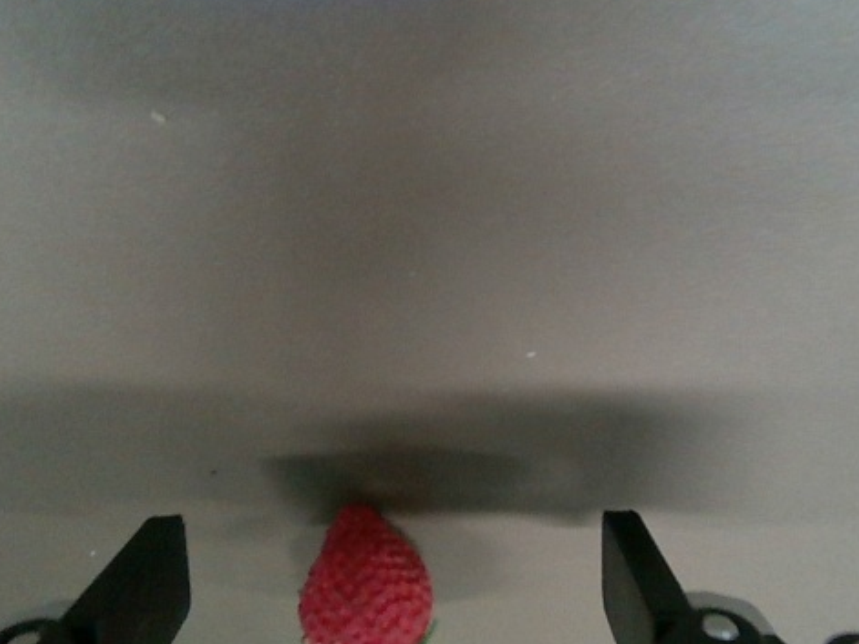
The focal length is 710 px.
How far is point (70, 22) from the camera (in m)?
0.11
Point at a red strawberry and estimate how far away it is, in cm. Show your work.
Location: (367, 597)
Endpoints: (311, 573), (427, 625)
Span in pixels = sqrt((427 - 311)^2 + (625 - 573)^2) = 127 px
Physical span: about 2.9 cm
Distance = focal length * physical span / span in pixels = 710 * 2.9 / 127 = 16.2 cm
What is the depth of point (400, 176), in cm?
12.6
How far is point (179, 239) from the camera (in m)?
0.13
